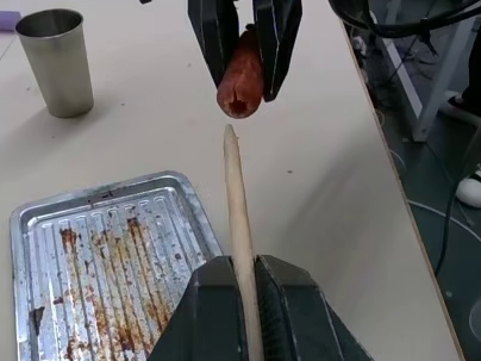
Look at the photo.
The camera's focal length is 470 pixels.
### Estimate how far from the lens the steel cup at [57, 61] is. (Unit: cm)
Roughly 40.7 cm.

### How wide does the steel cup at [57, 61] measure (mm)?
Roughly 49 mm.

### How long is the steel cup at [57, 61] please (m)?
Roughly 0.094 m.

